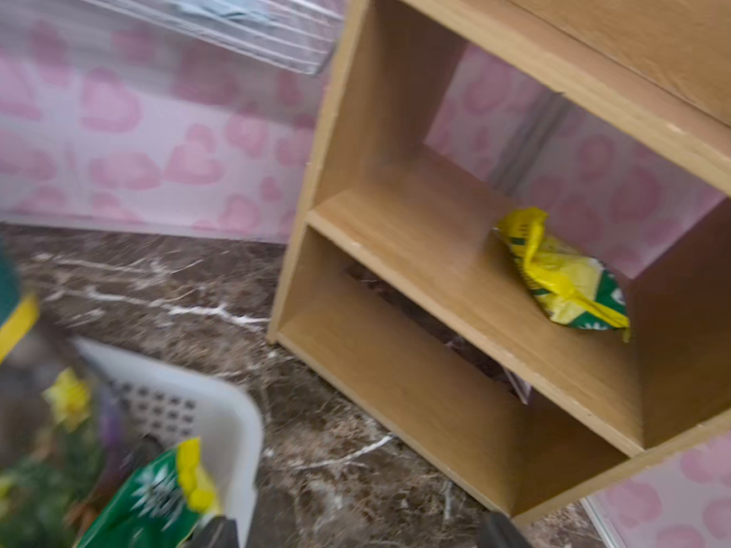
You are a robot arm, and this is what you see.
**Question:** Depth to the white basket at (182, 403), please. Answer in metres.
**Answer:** 0.258 m

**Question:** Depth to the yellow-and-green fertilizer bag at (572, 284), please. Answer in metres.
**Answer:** 0.307 m

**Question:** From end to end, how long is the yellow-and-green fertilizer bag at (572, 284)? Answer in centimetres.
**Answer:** 11.5 cm

